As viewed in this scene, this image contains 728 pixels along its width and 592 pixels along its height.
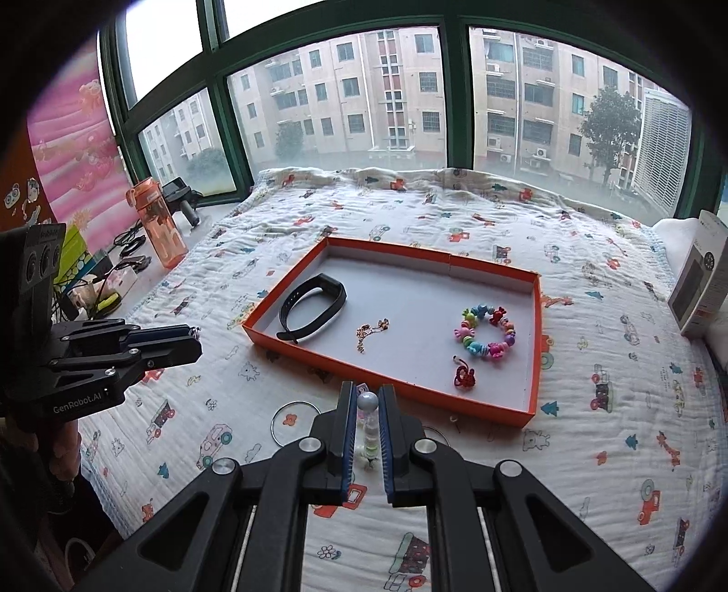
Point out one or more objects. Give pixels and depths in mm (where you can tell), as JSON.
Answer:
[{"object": "red charm", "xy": [463, 376], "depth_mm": 239}, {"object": "thin gold chain", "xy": [363, 333]}, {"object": "large thin hoop", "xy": [293, 420]}, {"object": "colourful bead bracelet", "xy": [484, 333]}, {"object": "pastel bead bracelet", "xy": [368, 428]}, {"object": "white box", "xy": [697, 283]}]

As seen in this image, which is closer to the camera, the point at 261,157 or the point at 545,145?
the point at 545,145

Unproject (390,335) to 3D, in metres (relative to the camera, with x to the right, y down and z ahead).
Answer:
(0.026, 0.021, 0.292)

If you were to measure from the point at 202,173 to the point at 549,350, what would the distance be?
1057 millimetres

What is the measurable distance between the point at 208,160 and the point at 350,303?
80.2 centimetres

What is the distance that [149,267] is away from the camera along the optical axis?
55.7 centimetres

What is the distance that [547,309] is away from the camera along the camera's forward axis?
286 mm

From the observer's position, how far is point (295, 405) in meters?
0.25

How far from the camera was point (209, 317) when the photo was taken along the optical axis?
35.5 centimetres

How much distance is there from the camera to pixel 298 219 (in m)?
0.52

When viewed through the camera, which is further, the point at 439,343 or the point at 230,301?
the point at 230,301

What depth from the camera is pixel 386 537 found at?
0.15 m

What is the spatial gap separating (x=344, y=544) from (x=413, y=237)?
403 mm

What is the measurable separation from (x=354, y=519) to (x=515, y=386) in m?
0.18

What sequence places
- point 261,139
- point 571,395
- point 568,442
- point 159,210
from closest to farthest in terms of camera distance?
point 568,442, point 571,395, point 159,210, point 261,139

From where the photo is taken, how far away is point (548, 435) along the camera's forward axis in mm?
187

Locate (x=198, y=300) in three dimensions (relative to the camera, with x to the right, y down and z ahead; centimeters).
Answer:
(-26.4, -2.3, 38.7)

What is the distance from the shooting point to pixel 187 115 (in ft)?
1.96
